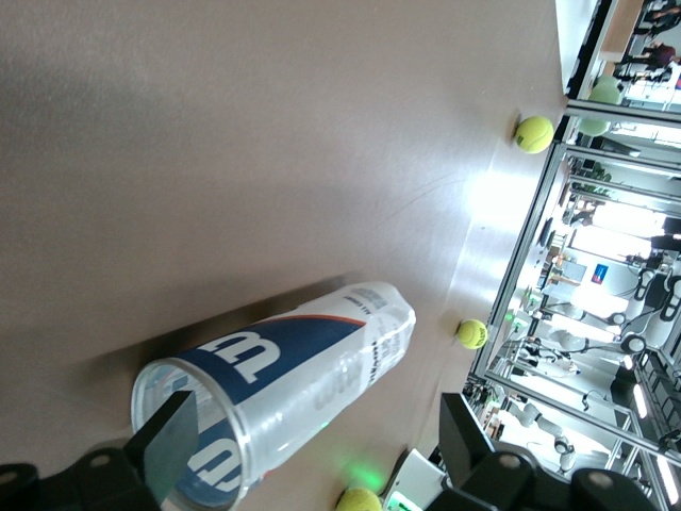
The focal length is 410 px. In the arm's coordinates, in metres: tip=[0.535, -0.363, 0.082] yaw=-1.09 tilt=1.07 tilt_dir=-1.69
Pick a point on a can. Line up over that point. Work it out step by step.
Can: at (270, 382)
Spot straight below the gripper: (213, 355)
Offset right in the picture ≈ 0.011 m
Offset up in the picture ≈ -0.017 m
Picture right, in the arm's axes = (cos(yaw), sin(yaw)) = (cos(-1.09), sin(-1.09)) = (0.462, -0.887)
Picture up, in the arm's axes = (-sin(yaw), cos(yaw)) = (0.887, 0.462)
Move = offset right × picture right + offset up × picture up = 0.011 × (0.462, -0.887) + (-0.017) × (0.887, 0.462) = (-0.010, -0.018) m
Target = tip + move = (0.535, -0.363) + (-0.010, -0.018) = (0.525, -0.381) m
Length of the move = √((-0.010)² + (-0.018)²) = 0.021 m
Lined up before moving (within 0.02 m)? 0.021 ≥ 0.02, so no
